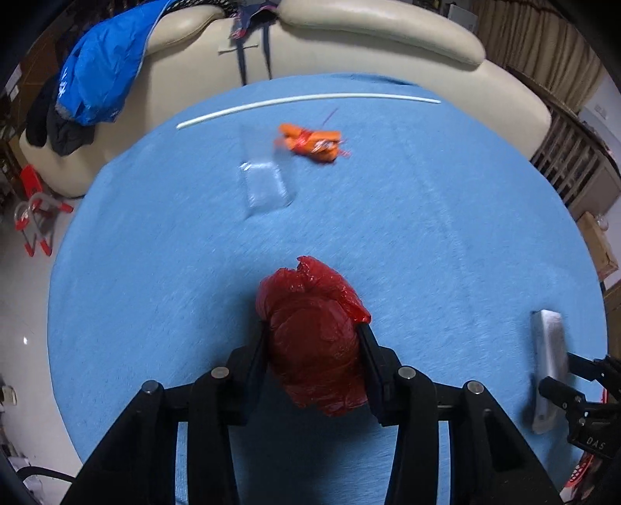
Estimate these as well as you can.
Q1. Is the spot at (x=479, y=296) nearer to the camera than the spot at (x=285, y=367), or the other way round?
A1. spot at (x=285, y=367)

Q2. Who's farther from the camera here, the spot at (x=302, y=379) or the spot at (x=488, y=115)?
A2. spot at (x=488, y=115)

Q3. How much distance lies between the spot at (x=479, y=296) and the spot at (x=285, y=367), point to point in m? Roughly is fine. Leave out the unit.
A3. 0.18

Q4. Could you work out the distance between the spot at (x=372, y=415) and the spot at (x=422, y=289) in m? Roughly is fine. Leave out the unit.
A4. 0.10

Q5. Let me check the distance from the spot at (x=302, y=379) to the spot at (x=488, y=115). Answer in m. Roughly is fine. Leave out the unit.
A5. 0.79

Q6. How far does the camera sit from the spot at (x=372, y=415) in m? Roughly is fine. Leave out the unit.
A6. 0.13

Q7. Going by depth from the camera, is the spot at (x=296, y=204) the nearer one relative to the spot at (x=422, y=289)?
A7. no

